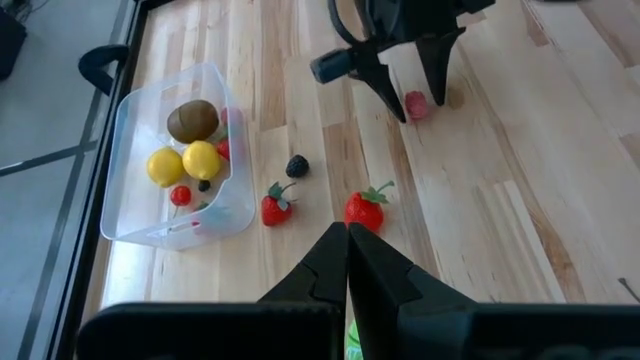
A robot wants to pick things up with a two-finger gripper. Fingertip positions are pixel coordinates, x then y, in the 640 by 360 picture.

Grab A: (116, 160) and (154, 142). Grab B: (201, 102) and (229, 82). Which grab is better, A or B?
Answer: A

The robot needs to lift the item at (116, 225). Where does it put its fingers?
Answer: [[225, 148], [256, 126]]

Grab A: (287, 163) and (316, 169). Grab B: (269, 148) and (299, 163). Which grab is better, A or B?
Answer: A

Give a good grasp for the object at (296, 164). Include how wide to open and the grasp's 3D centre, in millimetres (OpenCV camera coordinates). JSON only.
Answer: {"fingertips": [[277, 166], [324, 170]], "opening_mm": 59, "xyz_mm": [-25, -17, 366]}

